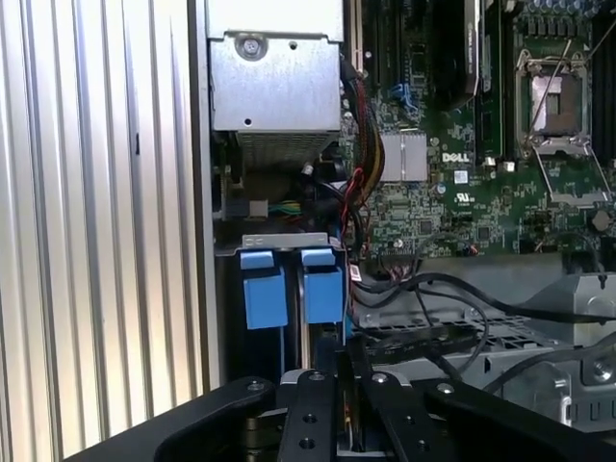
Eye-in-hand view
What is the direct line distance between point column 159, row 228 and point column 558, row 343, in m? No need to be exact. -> Looks like 0.34 m.
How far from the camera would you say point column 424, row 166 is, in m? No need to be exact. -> The depth is 0.34 m.
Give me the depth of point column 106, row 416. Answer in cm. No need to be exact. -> Depth: 33 cm.
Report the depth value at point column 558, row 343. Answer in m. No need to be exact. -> 0.29 m.
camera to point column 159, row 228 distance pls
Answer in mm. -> Estimated at 329 mm.
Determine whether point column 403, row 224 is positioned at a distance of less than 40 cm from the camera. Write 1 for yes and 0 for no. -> 1
